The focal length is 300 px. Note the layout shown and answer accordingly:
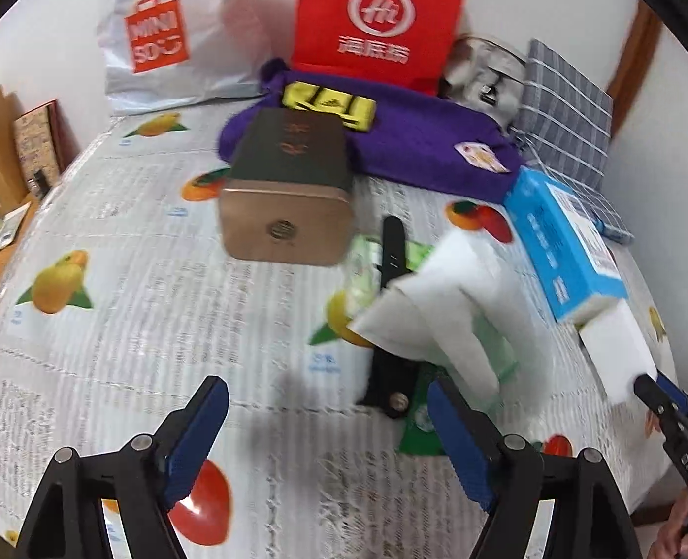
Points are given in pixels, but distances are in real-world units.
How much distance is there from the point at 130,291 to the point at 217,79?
0.997 ft

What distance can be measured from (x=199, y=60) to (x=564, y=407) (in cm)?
51.8

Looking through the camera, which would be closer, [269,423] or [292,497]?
[292,497]

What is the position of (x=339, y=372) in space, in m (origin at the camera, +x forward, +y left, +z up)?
(0.171, 0.003, -0.054)

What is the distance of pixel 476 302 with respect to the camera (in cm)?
14.2

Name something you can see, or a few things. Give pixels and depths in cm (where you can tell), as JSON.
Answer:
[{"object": "yellow pouch", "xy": [328, 104], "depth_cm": 33.4}, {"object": "purple towel", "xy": [422, 141], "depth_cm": 35.7}, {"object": "crumpled white plastic bag", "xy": [456, 313], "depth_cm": 14.1}, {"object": "red paper bag", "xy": [377, 17]}, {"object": "dark green tin box", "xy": [289, 190], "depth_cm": 16.3}, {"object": "white Miniso bag", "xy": [161, 42]}]

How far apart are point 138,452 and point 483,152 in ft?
1.462

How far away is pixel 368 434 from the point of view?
0.153 m

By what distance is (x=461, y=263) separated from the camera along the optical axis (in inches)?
5.83

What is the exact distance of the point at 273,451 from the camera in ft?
0.453

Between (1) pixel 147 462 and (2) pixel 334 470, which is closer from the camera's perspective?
(1) pixel 147 462

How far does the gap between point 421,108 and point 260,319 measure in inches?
15.79

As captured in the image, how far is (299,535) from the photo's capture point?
0.113 meters

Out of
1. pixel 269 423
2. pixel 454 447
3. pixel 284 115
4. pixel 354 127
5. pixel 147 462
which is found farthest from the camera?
pixel 354 127

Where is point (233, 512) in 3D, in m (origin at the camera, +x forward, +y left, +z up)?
(0.113, 0.056, -0.119)

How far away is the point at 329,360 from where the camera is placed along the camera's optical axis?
0.572 feet

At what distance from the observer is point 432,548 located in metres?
0.116

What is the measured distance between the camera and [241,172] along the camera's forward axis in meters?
0.167
